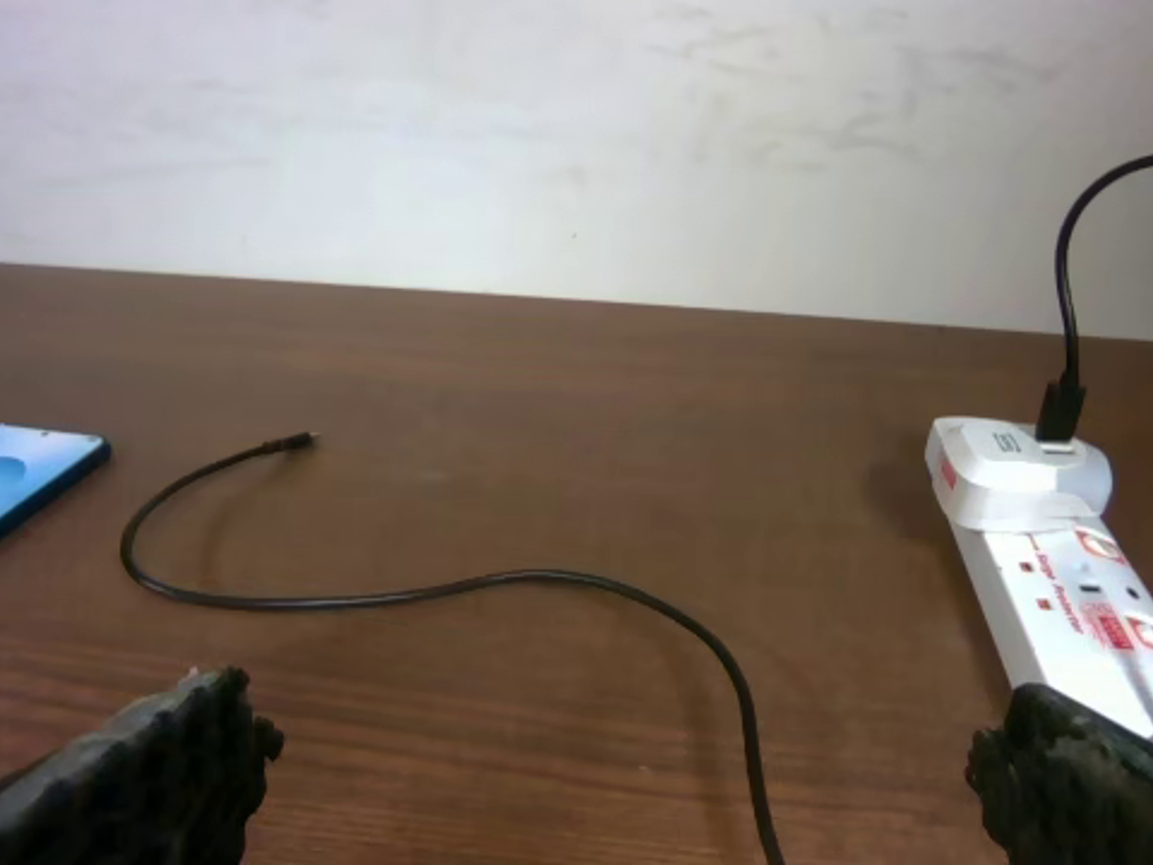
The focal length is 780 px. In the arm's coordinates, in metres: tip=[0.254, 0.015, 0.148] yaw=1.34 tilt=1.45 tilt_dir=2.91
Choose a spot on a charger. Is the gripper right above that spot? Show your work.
Charger: at (529, 575)
Going straight down, the gripper lands: below the picture
Gap right in the picture: about -0.042 m
Gap up in the picture: about 0.201 m
Picture right, in the arm's axes = (cos(yaw), sin(yaw)) = (cos(1.34), sin(1.34)) = (0.229, 0.973)
Picture up, in the arm's axes = (-sin(yaw), cos(yaw)) = (-0.973, 0.229)
Move = gap right * picture right + gap up * picture up = -0.042 * (0.229, 0.973) + 0.201 * (-0.973, 0.229) = (-0.205, 0.005) m
Target = tip + move = (0.254, 0.015) + (-0.205, 0.005) = (0.049, 0.020) m
Length of the move = sqrt((-0.205)^2 + 0.005^2) = 0.205 m
Lined up (within 0.02 m)? 0.205 >= 0.02, so no
